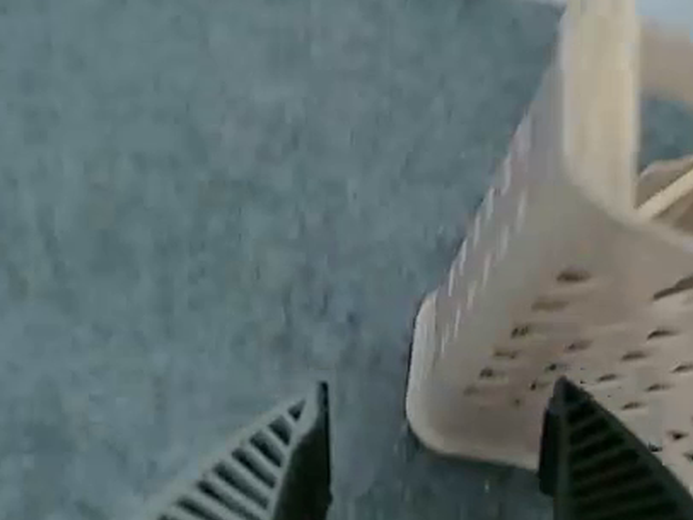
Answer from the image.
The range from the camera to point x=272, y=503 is 99 millimeters.
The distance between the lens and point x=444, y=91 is 388 millimeters.
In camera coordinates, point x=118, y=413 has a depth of 284 millimeters.
